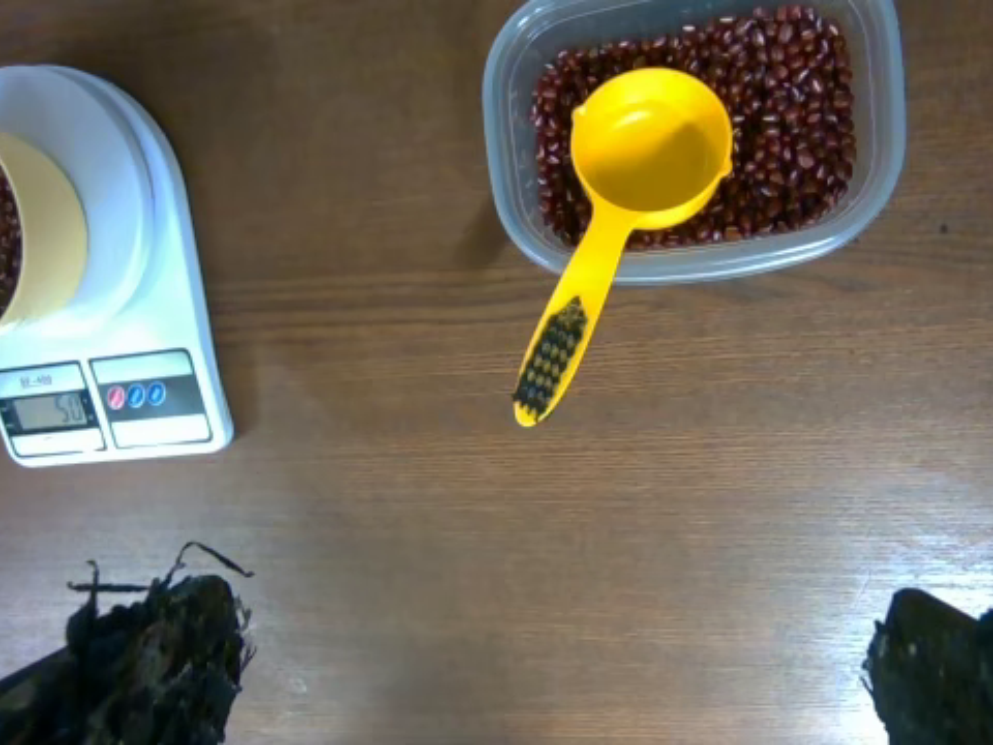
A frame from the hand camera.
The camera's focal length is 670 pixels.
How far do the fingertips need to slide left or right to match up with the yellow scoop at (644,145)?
right: 3.1 centimeters
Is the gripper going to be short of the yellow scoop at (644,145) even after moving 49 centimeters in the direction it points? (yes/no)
no
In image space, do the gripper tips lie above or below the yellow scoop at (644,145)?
below
